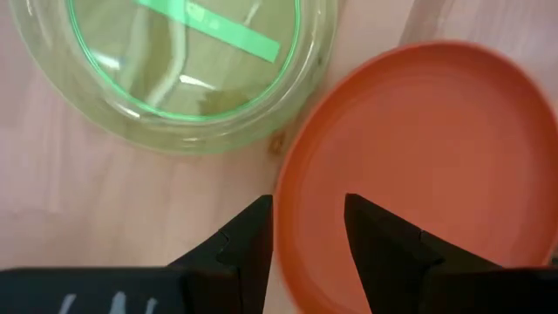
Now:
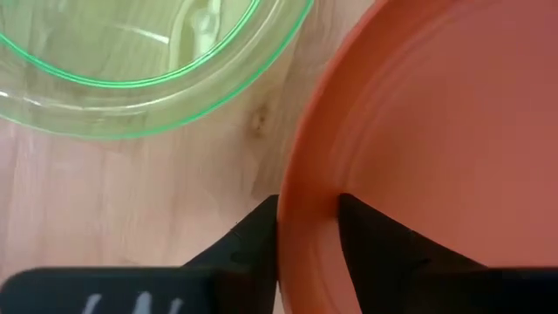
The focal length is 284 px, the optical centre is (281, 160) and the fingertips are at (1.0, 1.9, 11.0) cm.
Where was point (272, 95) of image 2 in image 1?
[288, 128]
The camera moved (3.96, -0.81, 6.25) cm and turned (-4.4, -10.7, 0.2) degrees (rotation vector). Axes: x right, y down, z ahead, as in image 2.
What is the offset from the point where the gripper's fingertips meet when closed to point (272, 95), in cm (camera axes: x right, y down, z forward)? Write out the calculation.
Same point in image 1: (288, 128)
Lens distortion: small
Without the rotation = (288, 128) rotated by (4.4, 10.7, -0.2) degrees = (342, 105)
Parallax in x = 342 - 272 = 70 px
Pixels from centre = 342 - 281 = 61 px
Depth = (focal length * move right - pixels from centre * move ahead) / parallax = (284 * 3.96 - 61 * 6.25) / 70 = (1124.64 - 381.25) / 70 = 743.39 / 70 = 10.6 cm
Right of the camera = (x - centre x) * depth / focal length = (272 - 281) * 10.6 / 284 = -0.3 cm
Down from the camera = (y - centre y) * depth / focal length = (95 - 160) * 10.6 / 284 = -2.4 cm
From the fingertips = (right, down, depth) - fingertips = (-0.3, -2.4, 10.6) - (1.0, 1.9, 11.0) = (-1.3, -4.3, -0.4) cm
Between the fingers? no
